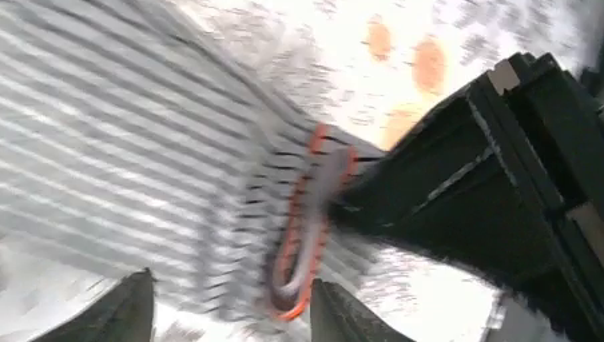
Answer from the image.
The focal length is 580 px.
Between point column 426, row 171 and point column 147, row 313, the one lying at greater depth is point column 426, row 171.
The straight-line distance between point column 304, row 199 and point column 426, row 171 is 0.061 m.
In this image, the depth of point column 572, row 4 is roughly 0.385 m.
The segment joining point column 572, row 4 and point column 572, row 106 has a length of 0.252 m.
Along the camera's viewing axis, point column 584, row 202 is 0.168 m out.
